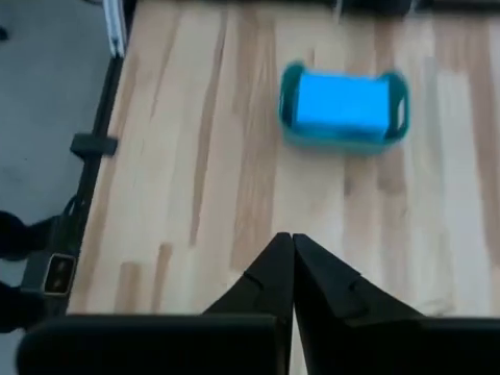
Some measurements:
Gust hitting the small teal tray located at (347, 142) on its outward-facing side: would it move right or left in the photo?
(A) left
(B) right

A

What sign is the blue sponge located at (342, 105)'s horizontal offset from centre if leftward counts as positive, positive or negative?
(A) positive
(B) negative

B

